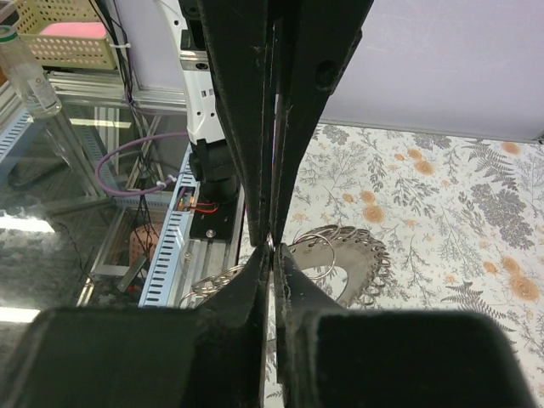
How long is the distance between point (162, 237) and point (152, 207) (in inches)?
2.81

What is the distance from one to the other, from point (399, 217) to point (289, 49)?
547 mm

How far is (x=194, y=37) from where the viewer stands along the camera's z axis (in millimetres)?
151

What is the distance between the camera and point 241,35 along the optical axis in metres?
0.10

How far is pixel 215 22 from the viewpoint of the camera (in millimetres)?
94

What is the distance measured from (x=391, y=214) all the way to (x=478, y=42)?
394 millimetres

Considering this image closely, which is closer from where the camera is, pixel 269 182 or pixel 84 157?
pixel 269 182

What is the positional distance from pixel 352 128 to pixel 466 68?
0.26m

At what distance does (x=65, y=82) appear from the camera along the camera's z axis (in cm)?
78.4

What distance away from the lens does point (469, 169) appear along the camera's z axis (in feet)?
2.26

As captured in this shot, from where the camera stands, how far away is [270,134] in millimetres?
122

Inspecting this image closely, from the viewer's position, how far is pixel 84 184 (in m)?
0.60

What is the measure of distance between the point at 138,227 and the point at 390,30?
601mm

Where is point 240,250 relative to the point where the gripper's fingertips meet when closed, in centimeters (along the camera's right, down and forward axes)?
(-5.6, 5.1, 39.6)

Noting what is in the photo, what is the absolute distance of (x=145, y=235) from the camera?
54.8cm

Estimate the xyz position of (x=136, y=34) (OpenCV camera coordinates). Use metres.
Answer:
(-0.285, -0.357, 0.678)

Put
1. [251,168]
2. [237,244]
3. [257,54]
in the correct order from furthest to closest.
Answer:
[237,244], [251,168], [257,54]

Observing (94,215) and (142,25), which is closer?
(94,215)

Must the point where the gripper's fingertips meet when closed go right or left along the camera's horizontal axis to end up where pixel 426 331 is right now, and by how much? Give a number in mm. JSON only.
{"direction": "right", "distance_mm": 16}

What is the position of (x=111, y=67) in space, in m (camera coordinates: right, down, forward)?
(-0.397, -0.341, 0.801)

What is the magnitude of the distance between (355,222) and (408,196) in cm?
12.9

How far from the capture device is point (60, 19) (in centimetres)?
93.3

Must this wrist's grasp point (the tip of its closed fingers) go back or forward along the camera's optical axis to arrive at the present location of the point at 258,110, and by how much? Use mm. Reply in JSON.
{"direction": "back", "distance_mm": 35}

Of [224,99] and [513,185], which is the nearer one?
[224,99]

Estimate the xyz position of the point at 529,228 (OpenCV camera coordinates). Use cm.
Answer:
(46.9, 3.8, 60.6)

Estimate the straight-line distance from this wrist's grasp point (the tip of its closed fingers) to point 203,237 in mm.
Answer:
410

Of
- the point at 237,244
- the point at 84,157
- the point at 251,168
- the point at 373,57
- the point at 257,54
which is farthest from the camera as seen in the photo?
the point at 373,57
